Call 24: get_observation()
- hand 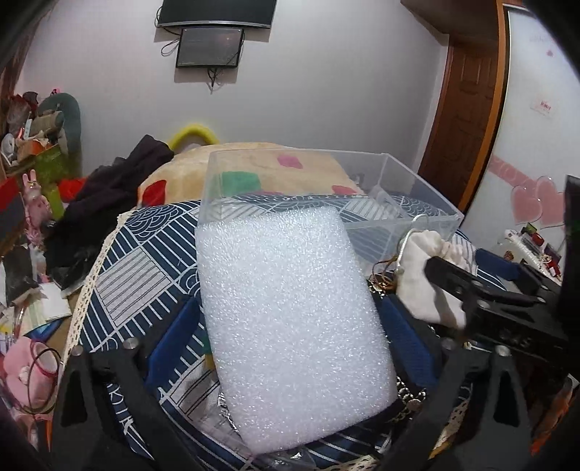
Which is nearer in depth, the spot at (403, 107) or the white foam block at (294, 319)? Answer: white foam block at (294, 319)
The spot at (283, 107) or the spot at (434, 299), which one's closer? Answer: spot at (434, 299)
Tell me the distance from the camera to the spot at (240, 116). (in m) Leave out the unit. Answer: 1.33
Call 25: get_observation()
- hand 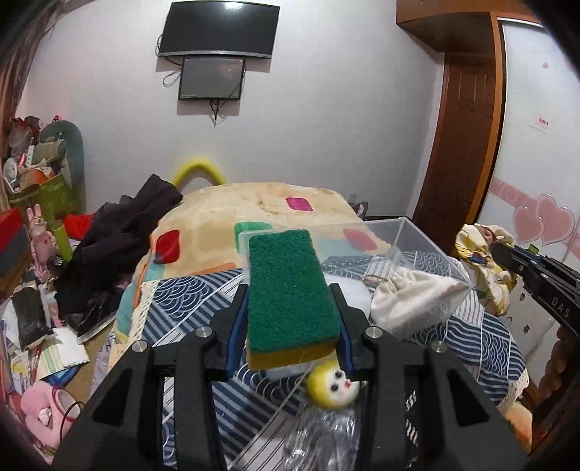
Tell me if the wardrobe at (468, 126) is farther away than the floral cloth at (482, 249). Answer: yes
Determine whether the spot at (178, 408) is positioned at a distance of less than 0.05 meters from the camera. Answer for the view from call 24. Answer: no
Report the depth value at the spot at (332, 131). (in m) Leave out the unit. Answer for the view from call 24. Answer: 1.60
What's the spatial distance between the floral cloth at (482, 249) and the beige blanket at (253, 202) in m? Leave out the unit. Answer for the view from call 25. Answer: 0.65
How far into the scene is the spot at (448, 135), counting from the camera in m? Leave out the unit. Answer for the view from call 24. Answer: 1.57
